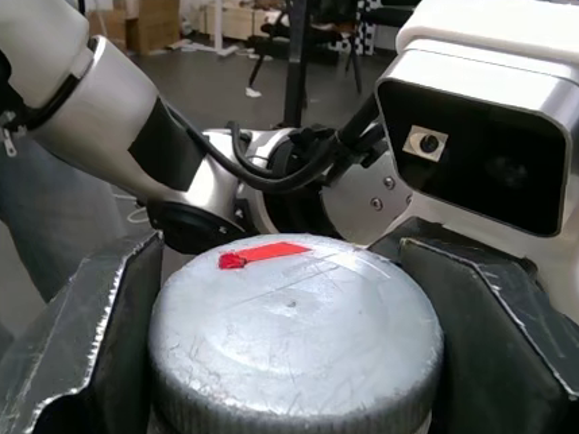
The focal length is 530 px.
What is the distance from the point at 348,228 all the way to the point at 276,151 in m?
0.057

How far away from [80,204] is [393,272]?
0.754 metres

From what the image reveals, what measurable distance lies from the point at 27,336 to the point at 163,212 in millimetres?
232

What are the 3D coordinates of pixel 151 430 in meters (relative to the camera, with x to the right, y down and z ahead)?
(-0.020, 0.032, 0.077)

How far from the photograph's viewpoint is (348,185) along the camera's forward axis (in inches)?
10.53

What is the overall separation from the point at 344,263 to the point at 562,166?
45 millimetres

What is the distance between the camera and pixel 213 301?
0.281ft

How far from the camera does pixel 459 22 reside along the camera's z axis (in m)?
0.122

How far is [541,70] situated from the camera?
104 mm

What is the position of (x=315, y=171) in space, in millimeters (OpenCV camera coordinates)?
(11, -21, 248)

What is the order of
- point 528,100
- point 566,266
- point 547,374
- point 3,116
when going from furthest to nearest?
1. point 3,116
2. point 566,266
3. point 528,100
4. point 547,374

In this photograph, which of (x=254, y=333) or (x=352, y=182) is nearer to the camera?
(x=254, y=333)

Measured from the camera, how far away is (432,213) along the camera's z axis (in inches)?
5.66

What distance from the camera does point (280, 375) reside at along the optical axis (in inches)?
2.87

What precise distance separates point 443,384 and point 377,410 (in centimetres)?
2.2

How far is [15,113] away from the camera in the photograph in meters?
0.250

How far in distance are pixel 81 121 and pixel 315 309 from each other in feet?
0.688

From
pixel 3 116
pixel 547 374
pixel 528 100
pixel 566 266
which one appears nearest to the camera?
pixel 547 374

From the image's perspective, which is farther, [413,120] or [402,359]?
[413,120]

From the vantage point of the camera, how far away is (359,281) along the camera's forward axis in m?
0.093

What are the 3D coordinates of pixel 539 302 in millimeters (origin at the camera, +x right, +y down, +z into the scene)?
(33, 11, 74)

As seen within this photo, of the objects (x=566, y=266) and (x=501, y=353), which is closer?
(x=501, y=353)

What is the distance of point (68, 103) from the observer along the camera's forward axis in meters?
0.247
